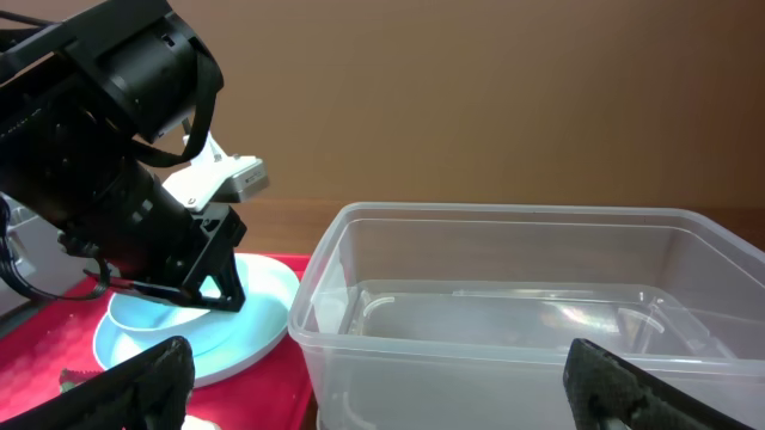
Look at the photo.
tool-frame move to the red tray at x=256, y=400	0.096m to the left / 0.185m down / 0.139m forward
